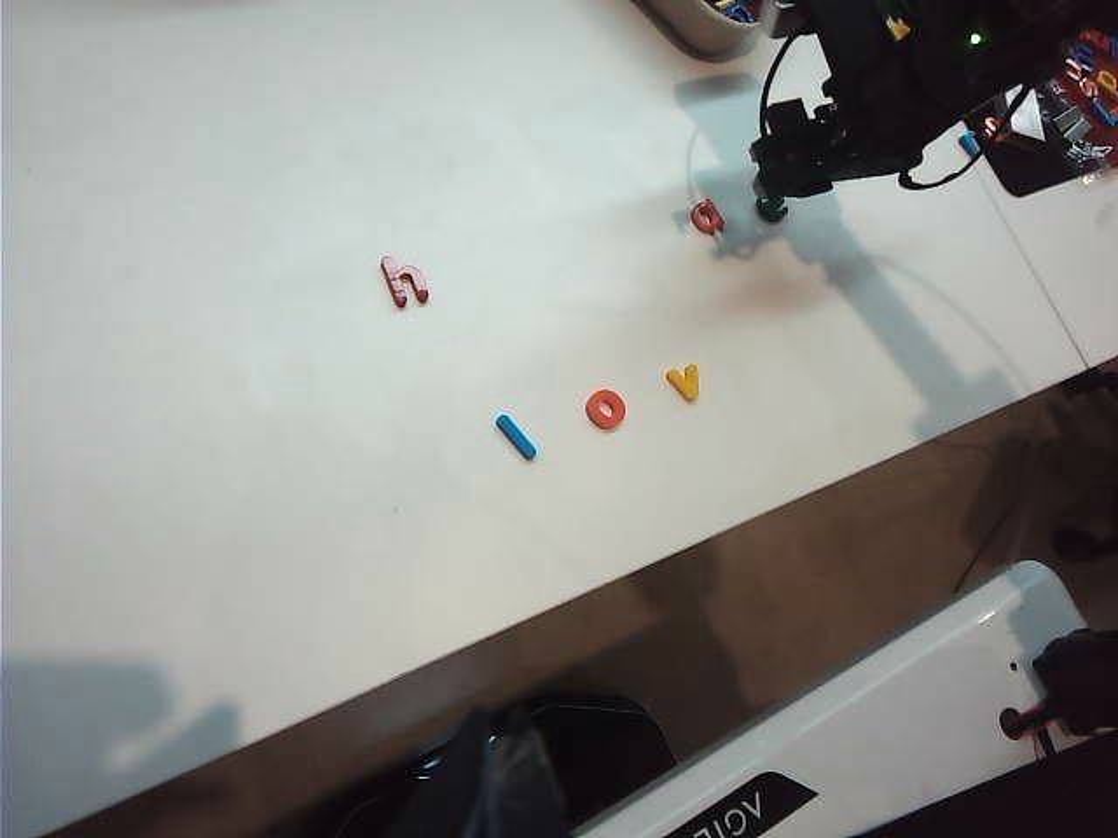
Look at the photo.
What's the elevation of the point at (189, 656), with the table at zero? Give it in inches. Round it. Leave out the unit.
0
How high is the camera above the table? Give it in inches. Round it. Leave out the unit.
17
